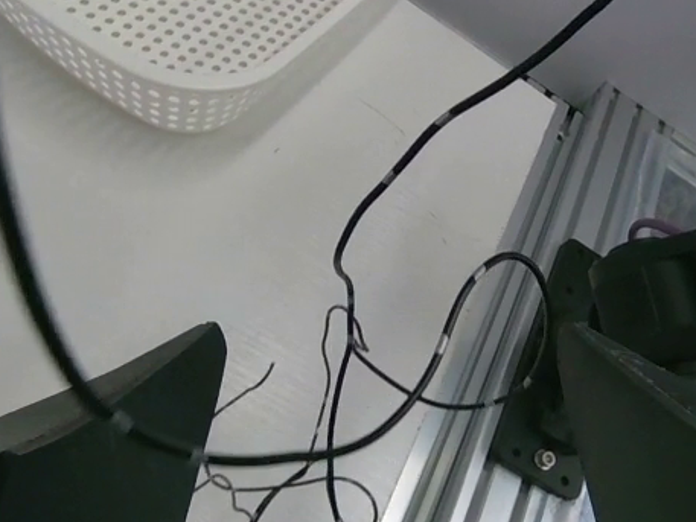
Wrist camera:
**Question:** The spot at (9, 384) and the spot at (337, 221): which one is nearer to the camera?
A) the spot at (337, 221)
B) the spot at (9, 384)
**Answer:** B) the spot at (9, 384)

**Question:** What distance separates the spot at (419, 213) from the camera?
A) 4.8 centimeters
B) 10.2 centimeters
C) 21.6 centimeters
D) 45.8 centimeters
**Answer:** D) 45.8 centimeters

**Question:** What's the z-distance of the spot at (514, 350) from the camera?
A) 42.7 centimeters
B) 86.8 centimeters
**Answer:** A) 42.7 centimeters

